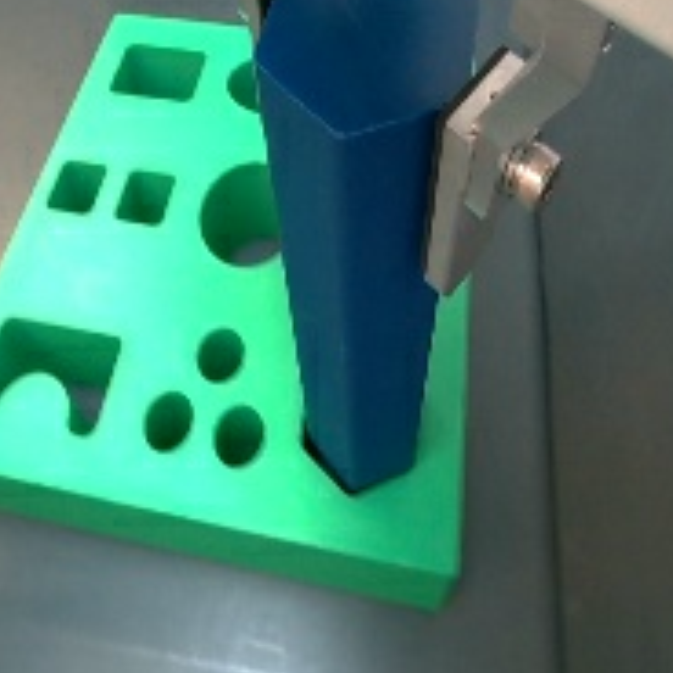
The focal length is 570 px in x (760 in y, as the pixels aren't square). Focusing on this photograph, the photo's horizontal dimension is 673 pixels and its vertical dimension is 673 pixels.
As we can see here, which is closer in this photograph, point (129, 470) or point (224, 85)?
point (129, 470)

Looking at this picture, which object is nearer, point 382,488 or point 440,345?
point 382,488

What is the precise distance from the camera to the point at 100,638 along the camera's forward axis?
0.263 metres

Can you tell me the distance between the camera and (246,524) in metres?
0.233

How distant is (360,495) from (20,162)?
29.7 centimetres

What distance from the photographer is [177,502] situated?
23.6 centimetres

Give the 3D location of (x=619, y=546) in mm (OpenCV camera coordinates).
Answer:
(122, 68, 247)

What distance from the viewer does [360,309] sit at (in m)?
0.147

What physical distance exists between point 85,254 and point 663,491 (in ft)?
0.913

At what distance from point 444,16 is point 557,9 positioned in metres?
0.035

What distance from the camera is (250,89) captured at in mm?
360

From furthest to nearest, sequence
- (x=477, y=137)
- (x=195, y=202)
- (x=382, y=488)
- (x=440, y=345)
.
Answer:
(x=195, y=202) → (x=440, y=345) → (x=382, y=488) → (x=477, y=137)

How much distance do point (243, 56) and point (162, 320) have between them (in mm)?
146

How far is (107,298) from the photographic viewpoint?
0.903ft

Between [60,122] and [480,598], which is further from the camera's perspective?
[60,122]

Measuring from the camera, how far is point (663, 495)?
23.8 centimetres

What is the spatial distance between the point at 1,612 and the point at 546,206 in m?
0.333

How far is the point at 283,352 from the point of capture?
263 millimetres

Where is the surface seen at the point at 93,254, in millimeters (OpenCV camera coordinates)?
(-122, -31, 285)

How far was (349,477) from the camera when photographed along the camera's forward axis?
216 mm

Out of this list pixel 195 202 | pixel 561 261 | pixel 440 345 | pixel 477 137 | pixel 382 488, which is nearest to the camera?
pixel 477 137

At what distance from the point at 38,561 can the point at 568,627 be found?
0.808 ft

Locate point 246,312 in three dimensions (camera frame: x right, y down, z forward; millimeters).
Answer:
(-42, -9, 271)
